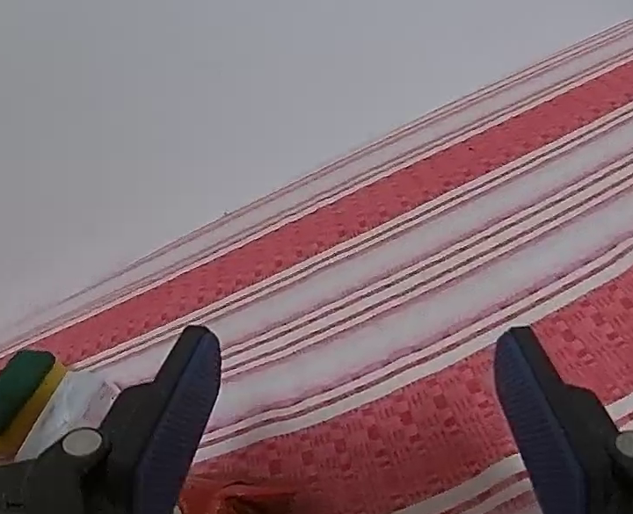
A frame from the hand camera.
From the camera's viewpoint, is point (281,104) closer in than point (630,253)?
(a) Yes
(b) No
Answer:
b
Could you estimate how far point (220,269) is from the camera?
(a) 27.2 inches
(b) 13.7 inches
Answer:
b
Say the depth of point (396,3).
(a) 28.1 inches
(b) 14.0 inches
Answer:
b
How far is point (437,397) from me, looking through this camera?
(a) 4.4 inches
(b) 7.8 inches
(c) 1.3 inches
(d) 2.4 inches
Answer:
b
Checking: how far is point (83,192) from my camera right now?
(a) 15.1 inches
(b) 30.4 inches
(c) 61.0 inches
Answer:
a
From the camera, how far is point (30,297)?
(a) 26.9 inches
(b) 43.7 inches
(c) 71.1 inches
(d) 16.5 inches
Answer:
d
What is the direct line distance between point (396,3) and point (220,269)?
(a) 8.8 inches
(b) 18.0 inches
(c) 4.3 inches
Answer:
a
